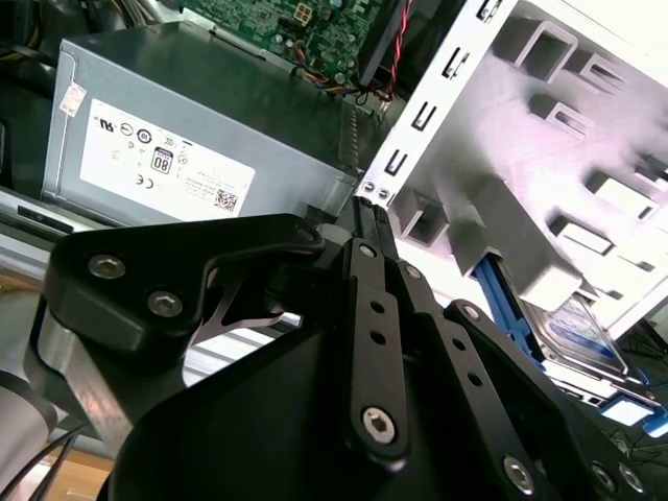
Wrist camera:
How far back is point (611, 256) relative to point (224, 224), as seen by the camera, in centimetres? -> 27.3 centimetres
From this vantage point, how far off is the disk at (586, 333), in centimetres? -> 31.0 centimetres
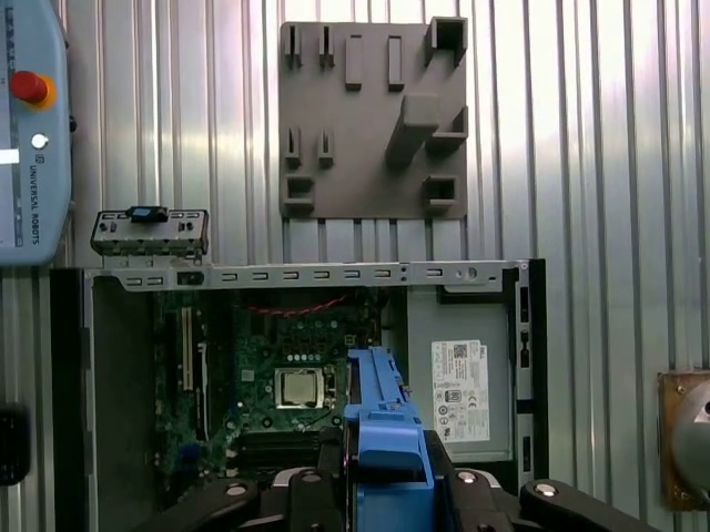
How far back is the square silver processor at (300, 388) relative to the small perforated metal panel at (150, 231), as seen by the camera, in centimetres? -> 11.2 centimetres
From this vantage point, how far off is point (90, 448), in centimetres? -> 31.4 centimetres
